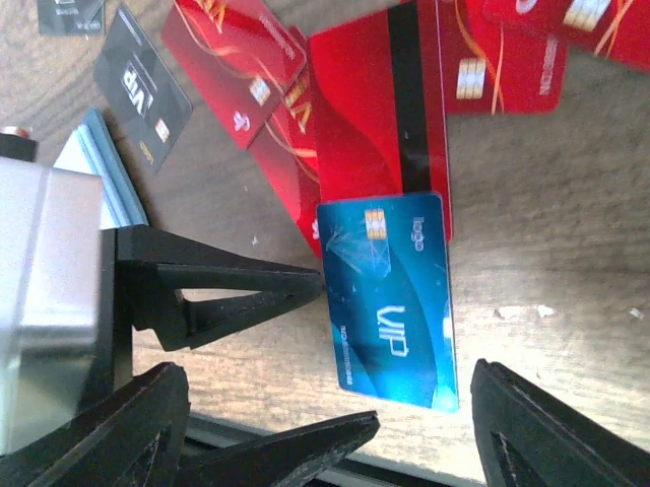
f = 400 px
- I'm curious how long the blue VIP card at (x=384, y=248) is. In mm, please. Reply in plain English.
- Estimated 85 millimetres.
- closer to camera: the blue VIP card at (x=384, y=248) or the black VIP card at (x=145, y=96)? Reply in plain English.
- The blue VIP card is closer to the camera.
